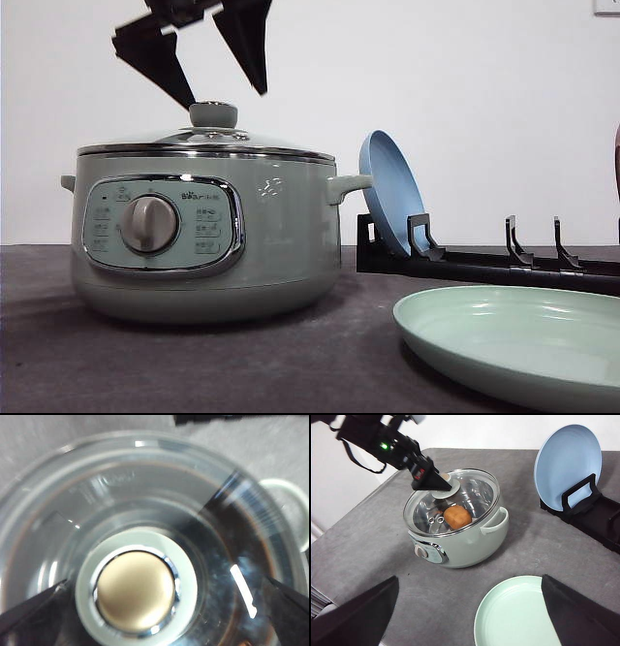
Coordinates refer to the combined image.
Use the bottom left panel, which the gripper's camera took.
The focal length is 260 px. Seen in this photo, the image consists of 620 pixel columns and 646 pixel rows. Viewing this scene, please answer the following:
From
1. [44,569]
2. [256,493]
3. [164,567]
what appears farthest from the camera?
[44,569]

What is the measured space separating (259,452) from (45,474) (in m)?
0.289

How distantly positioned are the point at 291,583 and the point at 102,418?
0.316m

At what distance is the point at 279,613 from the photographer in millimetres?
92

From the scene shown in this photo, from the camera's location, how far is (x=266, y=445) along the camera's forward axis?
1.183 feet

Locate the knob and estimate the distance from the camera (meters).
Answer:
[136, 589], 0.131 meters

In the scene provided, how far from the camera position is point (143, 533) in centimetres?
15.5

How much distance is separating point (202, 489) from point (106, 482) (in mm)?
86

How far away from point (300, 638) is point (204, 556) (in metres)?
0.204

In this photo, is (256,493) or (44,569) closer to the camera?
(256,493)

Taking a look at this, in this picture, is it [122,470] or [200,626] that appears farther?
[200,626]

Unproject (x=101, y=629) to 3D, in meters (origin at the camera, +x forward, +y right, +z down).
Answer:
(0.149, -0.029, 0.056)

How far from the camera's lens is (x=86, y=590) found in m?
0.117

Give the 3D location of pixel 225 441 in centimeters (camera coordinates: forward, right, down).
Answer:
(36.2, 10.1, -12.8)

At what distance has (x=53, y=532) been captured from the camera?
230mm

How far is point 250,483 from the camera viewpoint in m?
0.203

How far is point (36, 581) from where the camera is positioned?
9.19 inches

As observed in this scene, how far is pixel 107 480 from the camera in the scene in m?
0.223
